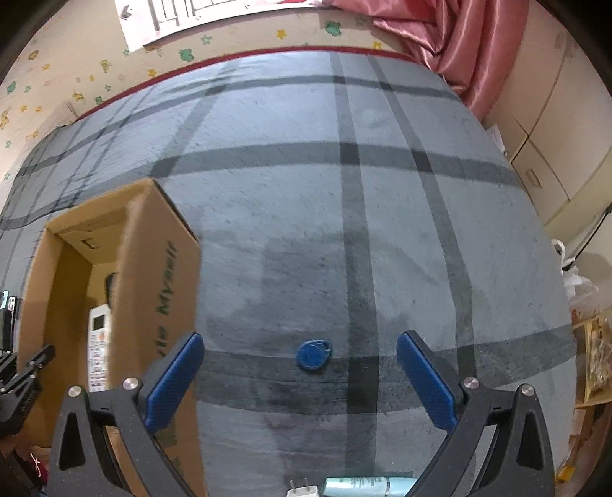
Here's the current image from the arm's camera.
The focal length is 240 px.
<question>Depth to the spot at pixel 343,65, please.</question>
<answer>Approx. 465 millimetres</answer>
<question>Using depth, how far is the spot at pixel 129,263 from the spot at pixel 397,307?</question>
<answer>Approx. 233 millimetres</answer>
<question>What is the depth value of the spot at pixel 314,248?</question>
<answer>Approx. 249 millimetres</answer>
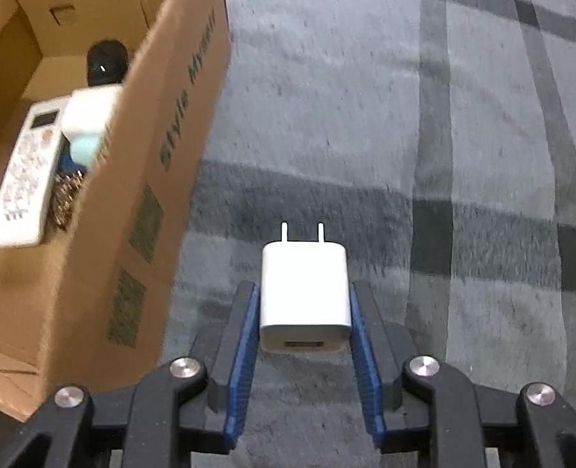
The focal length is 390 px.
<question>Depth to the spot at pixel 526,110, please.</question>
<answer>Approx. 279 millimetres</answer>
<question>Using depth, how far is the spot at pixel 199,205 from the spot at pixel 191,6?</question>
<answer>Approx. 128 millimetres</answer>
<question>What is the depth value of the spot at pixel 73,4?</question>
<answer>Approx. 264 millimetres</answer>
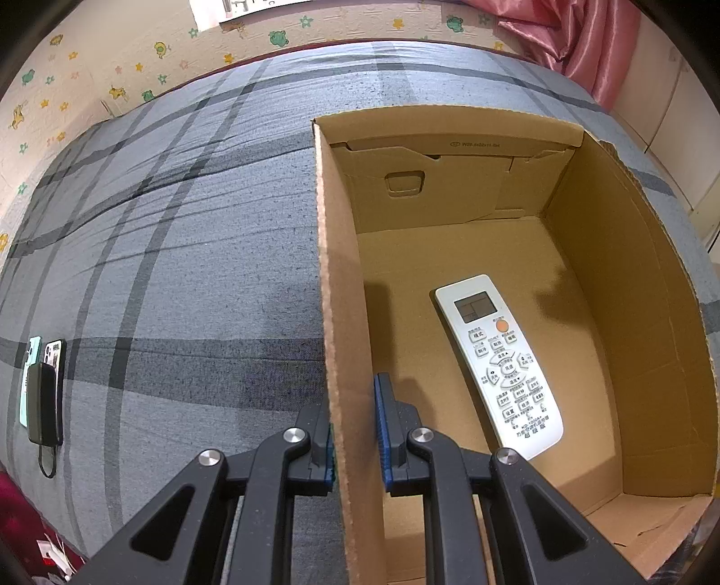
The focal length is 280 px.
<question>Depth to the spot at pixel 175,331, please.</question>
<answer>Approx. 212 millimetres</answer>
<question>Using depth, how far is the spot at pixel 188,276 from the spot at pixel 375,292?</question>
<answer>Approx. 184 millimetres</answer>
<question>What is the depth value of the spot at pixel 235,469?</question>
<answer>Approx. 66 millimetres</answer>
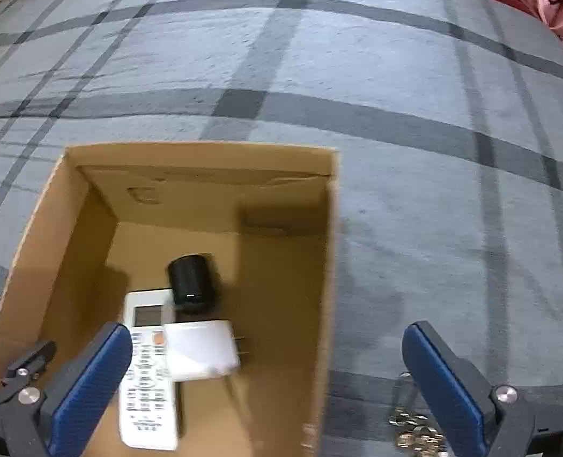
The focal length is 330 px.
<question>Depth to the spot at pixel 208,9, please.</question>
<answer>Approx. 515 millimetres</answer>
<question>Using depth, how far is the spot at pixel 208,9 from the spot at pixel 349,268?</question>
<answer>Approx. 544 millimetres</answer>
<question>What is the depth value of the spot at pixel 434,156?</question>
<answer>Approx. 341 millimetres</answer>
